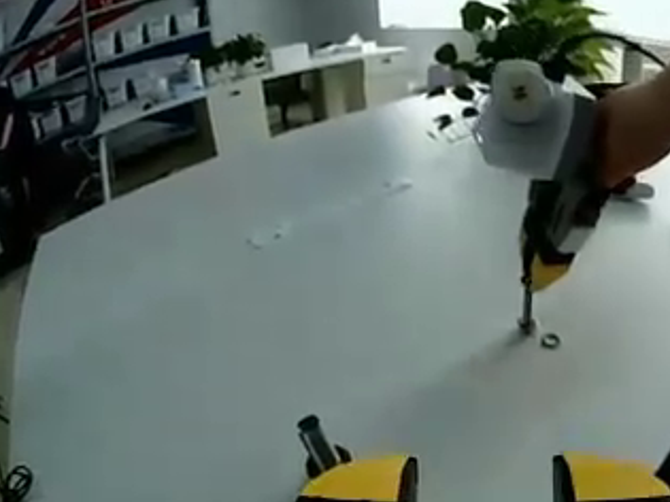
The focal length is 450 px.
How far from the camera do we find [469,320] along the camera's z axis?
1.443 ft

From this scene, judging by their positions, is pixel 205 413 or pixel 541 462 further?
pixel 205 413

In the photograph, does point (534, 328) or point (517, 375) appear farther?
point (534, 328)

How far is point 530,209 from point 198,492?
367mm

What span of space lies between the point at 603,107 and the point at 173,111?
18.621ft

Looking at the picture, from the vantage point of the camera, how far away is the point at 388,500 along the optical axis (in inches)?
3.35

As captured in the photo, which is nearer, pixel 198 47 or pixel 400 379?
pixel 400 379

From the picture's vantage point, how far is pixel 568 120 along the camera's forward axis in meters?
0.24

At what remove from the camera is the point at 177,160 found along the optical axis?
14.481 ft

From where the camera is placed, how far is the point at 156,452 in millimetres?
375

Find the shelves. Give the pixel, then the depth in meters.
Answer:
(152,49), 4.928 meters

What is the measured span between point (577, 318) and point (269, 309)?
0.35 m

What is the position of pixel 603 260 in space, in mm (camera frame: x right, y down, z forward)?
(322, 11, 476)

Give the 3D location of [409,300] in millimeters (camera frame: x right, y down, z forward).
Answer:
(82, 55, 490)

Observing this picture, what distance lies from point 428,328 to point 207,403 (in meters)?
0.24

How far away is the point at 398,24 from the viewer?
4047 mm

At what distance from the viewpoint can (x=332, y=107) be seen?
152.19 inches

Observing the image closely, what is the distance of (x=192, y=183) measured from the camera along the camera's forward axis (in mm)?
1044
